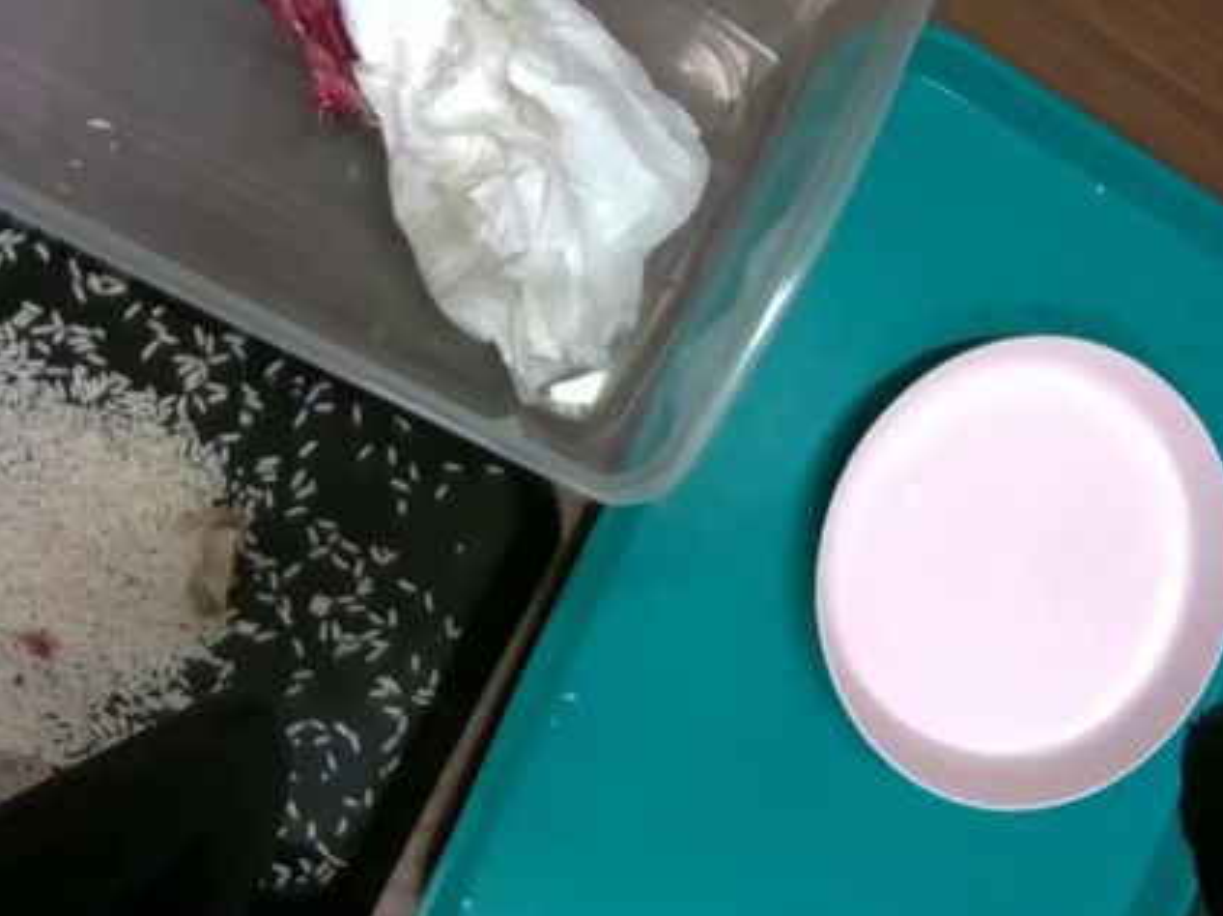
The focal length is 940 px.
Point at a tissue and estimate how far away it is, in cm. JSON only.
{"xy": [546, 155], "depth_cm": 30.1}
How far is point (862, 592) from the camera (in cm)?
36.5
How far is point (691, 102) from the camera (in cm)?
34.6
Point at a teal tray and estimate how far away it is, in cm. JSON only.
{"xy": [688, 798], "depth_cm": 35.9}
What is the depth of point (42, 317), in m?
0.299
